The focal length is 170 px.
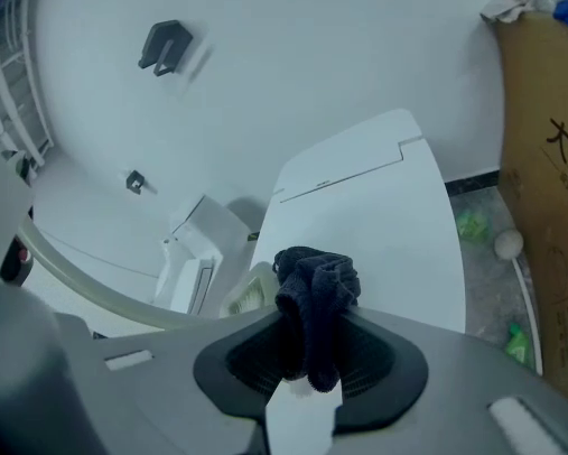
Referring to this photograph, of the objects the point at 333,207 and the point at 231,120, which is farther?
the point at 231,120

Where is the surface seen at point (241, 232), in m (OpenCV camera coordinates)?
(-0.221, 0.027, 0.878)

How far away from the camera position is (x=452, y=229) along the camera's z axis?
0.432ft

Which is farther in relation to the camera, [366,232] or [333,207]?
[333,207]

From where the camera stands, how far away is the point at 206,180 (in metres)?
0.94

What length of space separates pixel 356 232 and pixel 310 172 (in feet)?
0.75

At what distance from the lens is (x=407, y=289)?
146 mm

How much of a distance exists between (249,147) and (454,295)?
0.75 meters

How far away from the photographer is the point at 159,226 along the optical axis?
2031mm

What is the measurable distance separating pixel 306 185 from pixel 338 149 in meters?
0.12

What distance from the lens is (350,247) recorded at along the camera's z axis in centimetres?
22.7

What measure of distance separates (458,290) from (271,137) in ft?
2.19

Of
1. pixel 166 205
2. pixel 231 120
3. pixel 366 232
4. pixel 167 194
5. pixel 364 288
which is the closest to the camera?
pixel 364 288

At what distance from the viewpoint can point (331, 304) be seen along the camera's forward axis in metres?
0.09

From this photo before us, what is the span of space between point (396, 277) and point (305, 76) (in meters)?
0.53

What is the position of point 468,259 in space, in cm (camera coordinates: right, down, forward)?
(62.2, 12.2, 36.7)

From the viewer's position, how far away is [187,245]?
0.95m

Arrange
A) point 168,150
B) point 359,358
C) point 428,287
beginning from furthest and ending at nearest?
point 168,150 → point 428,287 → point 359,358

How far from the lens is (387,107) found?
0.36 m

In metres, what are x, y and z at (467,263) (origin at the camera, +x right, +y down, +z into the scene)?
(0.614, 0.137, 0.366)

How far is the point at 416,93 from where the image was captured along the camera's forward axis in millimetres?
292

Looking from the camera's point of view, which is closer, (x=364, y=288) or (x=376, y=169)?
(x=364, y=288)

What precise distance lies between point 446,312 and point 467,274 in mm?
528
